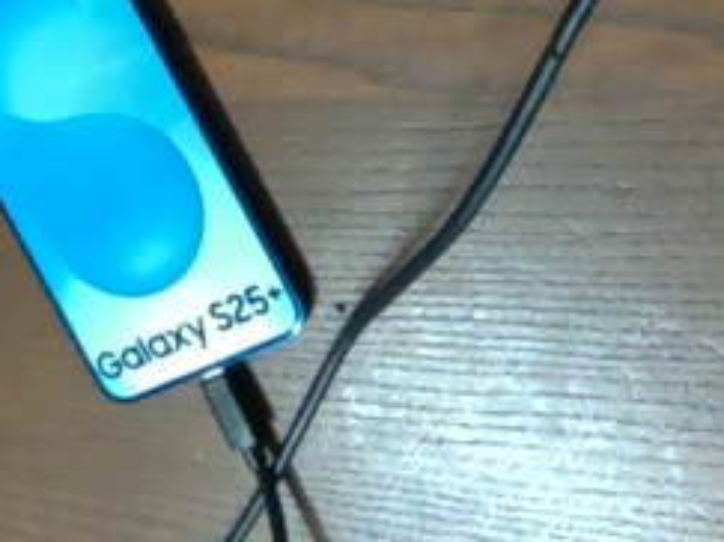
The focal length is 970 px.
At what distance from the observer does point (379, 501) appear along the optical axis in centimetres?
29.3

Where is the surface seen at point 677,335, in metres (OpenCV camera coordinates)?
(0.078, 0.015, 0.251)

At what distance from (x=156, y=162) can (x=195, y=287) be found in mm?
37

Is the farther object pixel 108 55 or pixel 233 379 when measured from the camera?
pixel 233 379

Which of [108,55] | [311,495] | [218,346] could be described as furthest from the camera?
[311,495]

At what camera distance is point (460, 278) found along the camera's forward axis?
0.262 meters

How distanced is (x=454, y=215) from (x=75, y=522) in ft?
0.573

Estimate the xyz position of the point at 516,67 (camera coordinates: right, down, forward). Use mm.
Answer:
(38, -51, 239)

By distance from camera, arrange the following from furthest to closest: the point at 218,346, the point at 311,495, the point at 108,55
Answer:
the point at 311,495, the point at 218,346, the point at 108,55

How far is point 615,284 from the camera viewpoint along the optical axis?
25.1 cm

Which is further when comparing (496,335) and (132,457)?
(132,457)

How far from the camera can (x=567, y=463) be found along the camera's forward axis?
0.271 metres

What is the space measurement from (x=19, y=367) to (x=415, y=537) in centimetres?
13.8

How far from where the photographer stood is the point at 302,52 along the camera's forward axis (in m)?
0.253

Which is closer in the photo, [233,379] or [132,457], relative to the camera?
[233,379]

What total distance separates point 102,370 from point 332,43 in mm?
122

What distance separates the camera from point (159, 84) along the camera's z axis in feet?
0.846

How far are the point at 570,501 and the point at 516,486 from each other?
0.047 ft

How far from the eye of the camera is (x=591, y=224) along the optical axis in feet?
0.812

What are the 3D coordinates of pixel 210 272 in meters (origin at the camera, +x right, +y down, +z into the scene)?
(-0.043, 0.000, 0.272)

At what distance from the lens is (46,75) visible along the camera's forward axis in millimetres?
266

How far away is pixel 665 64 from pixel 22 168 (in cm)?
17.9

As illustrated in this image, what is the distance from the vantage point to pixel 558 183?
0.808 feet
